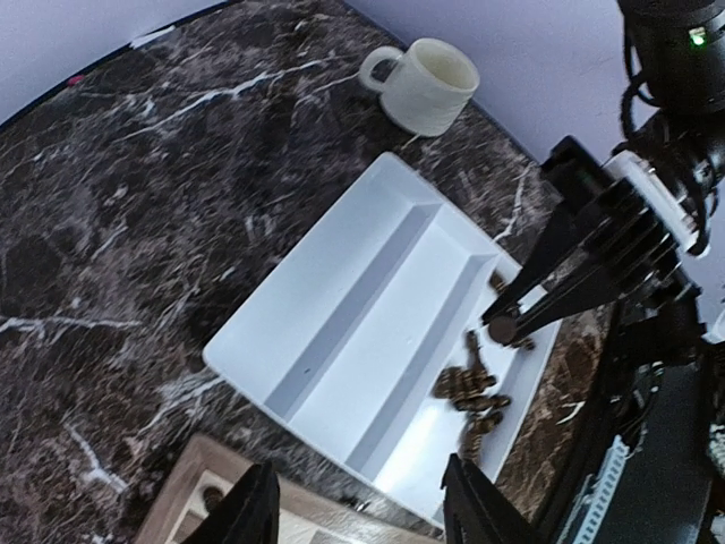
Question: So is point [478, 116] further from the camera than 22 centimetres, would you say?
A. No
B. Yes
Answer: B.

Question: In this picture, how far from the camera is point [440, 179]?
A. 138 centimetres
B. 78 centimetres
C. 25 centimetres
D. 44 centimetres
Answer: D.

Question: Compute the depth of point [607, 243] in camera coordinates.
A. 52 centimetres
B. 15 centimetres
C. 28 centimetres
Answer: B.

